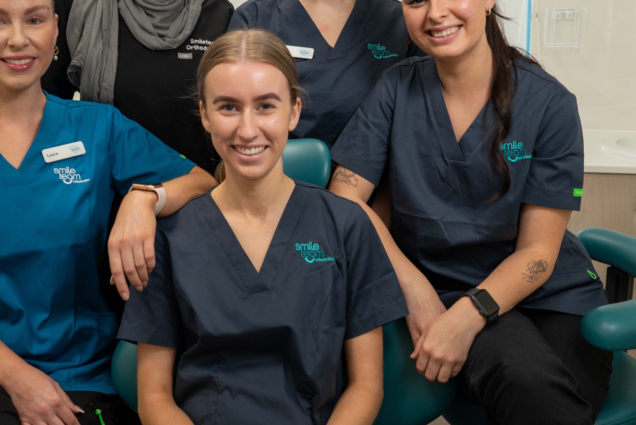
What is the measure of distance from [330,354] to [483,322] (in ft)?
1.06

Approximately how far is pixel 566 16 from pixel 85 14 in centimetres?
181

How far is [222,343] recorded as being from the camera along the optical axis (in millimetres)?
1225

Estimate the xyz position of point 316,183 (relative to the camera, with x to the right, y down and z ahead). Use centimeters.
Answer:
(0, -6, 159)

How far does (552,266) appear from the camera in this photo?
1.50 m

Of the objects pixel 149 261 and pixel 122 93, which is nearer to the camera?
pixel 149 261

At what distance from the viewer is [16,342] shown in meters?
1.39

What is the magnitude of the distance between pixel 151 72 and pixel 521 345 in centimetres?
105

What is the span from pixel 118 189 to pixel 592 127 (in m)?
1.99

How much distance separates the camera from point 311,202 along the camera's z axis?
1345 millimetres

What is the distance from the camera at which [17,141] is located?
1432mm

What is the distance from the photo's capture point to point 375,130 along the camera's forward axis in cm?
158

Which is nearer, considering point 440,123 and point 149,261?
point 149,261

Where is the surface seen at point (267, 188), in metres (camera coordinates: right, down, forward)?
(-0.09, -0.04, 1.31)

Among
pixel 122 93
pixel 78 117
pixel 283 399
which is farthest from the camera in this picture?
pixel 122 93

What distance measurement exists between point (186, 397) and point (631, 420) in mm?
802

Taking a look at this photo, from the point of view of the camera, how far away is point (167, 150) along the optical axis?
5.08ft

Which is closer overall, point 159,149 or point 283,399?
point 283,399

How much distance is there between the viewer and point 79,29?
1.75 meters

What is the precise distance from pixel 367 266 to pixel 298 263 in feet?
0.43

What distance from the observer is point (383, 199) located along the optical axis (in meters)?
1.65

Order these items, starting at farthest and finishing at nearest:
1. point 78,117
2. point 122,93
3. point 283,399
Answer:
point 122,93
point 78,117
point 283,399

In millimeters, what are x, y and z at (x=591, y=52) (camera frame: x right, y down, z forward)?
(1000, -592, 2770)
